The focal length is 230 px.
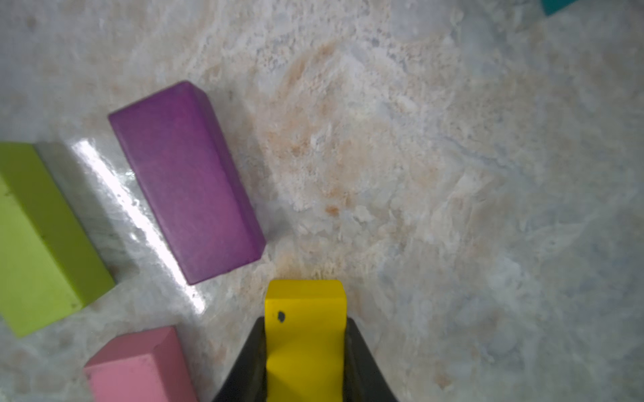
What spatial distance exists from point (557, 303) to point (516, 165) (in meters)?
0.064

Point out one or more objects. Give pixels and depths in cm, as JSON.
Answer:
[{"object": "yellow block", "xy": [305, 299], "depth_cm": 8.1}]

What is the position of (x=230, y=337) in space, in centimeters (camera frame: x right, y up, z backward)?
(-3.5, -5.7, -10.1)

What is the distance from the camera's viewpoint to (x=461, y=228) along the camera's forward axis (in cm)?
9.5

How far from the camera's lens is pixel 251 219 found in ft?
0.271

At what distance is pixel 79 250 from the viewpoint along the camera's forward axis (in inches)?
3.42

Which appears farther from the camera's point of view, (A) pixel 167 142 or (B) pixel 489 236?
(B) pixel 489 236

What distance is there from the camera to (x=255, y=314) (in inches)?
3.91

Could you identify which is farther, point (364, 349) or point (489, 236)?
point (489, 236)

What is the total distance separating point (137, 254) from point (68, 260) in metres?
0.020

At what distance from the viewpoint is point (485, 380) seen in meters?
0.108

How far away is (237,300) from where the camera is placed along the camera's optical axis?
0.322ft

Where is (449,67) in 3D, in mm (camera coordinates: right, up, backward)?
(53, 47, -85)

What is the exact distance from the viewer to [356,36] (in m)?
0.082

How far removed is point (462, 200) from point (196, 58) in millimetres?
116

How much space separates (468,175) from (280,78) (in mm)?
83

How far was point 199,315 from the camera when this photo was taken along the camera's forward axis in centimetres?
9.9
